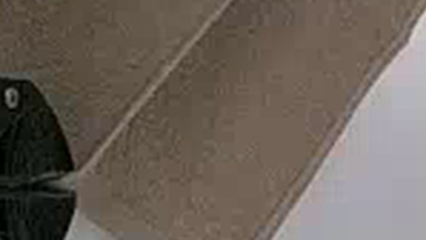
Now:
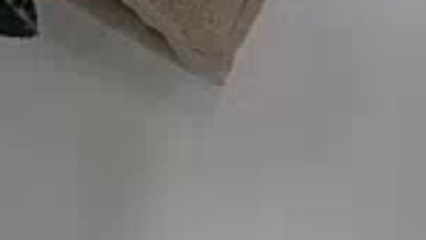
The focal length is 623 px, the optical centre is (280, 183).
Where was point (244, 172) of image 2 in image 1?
out of view
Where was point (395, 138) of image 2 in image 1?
out of view
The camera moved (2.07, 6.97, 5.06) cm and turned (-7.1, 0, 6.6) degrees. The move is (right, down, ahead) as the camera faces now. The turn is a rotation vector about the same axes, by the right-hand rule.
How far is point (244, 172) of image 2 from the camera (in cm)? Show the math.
Match in image 1: out of view, so can't triangulate
Estimated depth ≈ 31.4 cm
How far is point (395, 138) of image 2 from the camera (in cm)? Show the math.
Match in image 1: out of view, so can't triangulate
Estimated depth ≈ 36.5 cm
